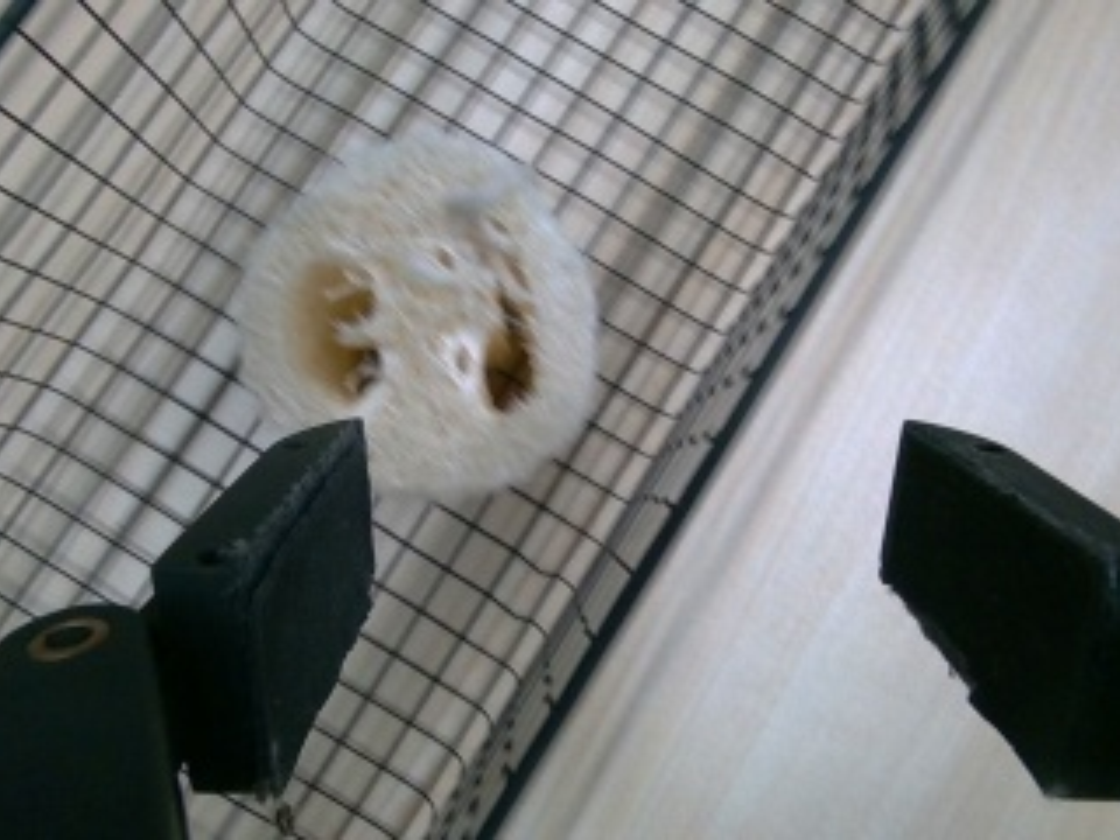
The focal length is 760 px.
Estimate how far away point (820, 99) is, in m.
0.22
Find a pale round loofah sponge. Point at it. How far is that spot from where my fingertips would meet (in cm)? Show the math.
Where the fingertips would meet: at (628, 470), depth ≈ 11.4 cm
Pale round loofah sponge: at (418, 313), depth ≈ 12.7 cm
Forward = object depth − fingertip depth = 12.7 − 11.4 = 1.3 cm
Right of the fingertips ≈ -3.4 cm
Down from the fingertips ≈ -2.5 cm
Total distance = √(forward² + right² + down²) = √(1.3² + (-3.4)² + (-2.5)²) = 4.4 cm
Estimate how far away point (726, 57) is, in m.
0.22
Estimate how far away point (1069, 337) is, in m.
0.21
